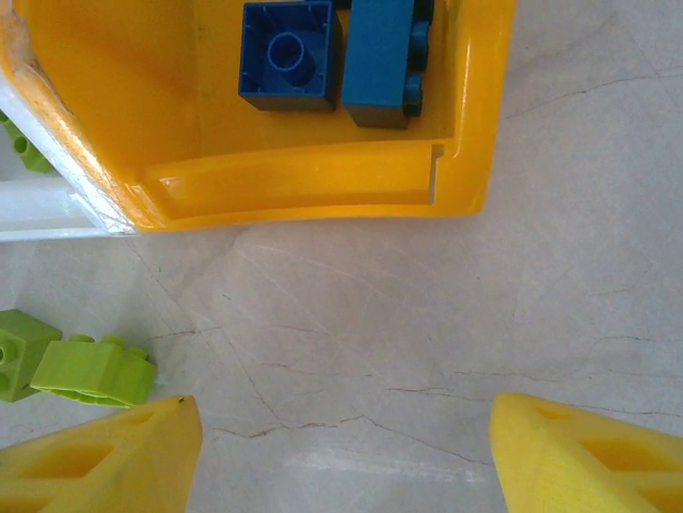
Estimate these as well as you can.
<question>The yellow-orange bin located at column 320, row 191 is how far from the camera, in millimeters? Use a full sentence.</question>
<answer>The camera is separated from the yellow-orange bin located at column 320, row 191 by 132 millimeters.</answer>
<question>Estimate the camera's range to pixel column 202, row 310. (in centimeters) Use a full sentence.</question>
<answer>Pixel column 202, row 310 appears at a camera distance of 18.5 centimeters.</answer>
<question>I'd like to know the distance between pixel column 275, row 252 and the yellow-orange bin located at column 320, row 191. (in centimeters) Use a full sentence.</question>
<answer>The estimated distance from the yellow-orange bin located at column 320, row 191 to pixel column 275, row 252 is 5.2 centimeters.</answer>
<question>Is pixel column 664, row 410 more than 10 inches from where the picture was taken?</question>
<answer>nope</answer>
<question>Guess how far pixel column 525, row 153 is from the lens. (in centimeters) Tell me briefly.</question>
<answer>Pixel column 525, row 153 sits 15.2 centimeters from the camera.</answer>
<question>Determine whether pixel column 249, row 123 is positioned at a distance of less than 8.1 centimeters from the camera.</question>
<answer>nope</answer>
